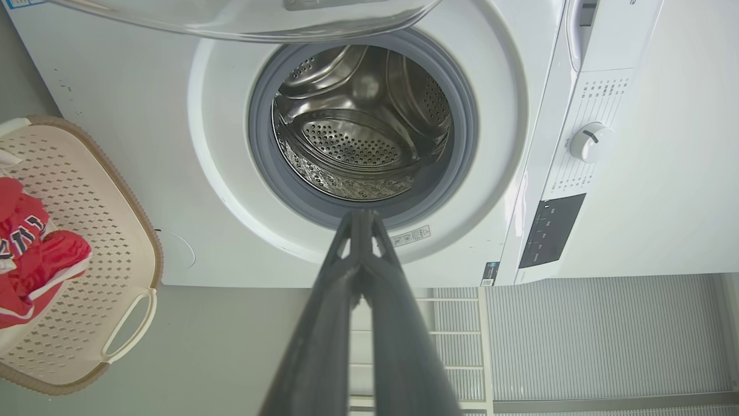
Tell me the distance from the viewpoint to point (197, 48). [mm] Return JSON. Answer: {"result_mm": 367}
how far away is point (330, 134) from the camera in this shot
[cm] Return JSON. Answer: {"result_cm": 83.0}
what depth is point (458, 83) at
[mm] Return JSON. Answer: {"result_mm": 398}
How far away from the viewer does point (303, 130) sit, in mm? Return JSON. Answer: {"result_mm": 829}
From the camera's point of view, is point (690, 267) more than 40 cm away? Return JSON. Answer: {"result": true}
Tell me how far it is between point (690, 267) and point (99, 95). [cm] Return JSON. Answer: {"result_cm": 116.5}
